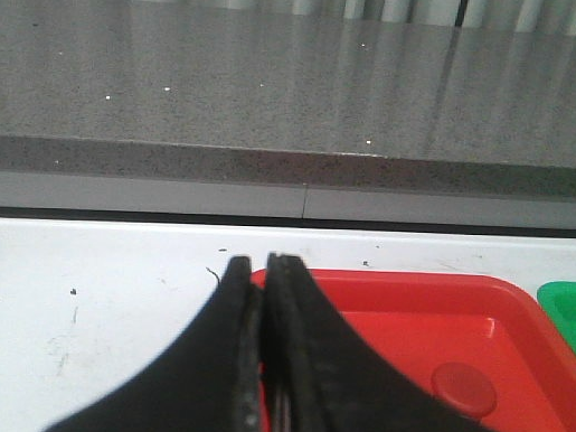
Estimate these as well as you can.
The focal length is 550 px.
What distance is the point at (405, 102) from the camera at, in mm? Estimated at 723 mm.
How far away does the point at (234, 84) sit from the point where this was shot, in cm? Its depth is about 71.4 cm.
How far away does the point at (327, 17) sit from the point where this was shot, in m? Looks like 1.106 m.
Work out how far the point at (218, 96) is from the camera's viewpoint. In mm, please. Maybe 668 mm.
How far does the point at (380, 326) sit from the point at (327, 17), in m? Roughly 0.793 m.
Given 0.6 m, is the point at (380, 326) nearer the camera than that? Yes.
